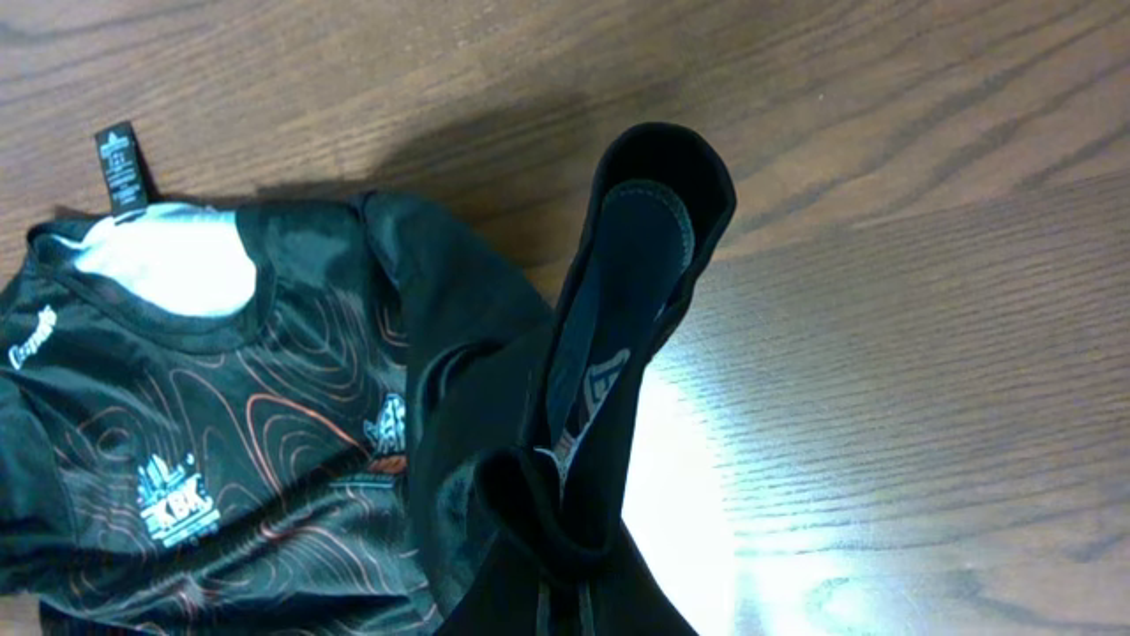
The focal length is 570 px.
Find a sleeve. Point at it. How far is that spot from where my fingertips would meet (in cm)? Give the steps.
Where the fingertips would meet: at (558, 525), depth ~ 9.5 cm
Sleeve: at (37, 532), depth ~ 43.3 cm
Ahead = object depth - fingertip depth = 43.3 - 9.5 = 33.8 cm
Right of the fingertips ~ -39.8 cm
Down from the fingertips ~ 13.1 cm
Distance = sqrt(ahead**2 + right**2 + down**2) = sqrt(33.8**2 + (-39.8)**2 + 13.1**2) = 53.8 cm
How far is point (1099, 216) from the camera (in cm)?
23.5
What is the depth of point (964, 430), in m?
0.268
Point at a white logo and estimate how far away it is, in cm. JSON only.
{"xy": [32, 343], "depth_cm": 39.3}
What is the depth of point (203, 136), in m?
0.331
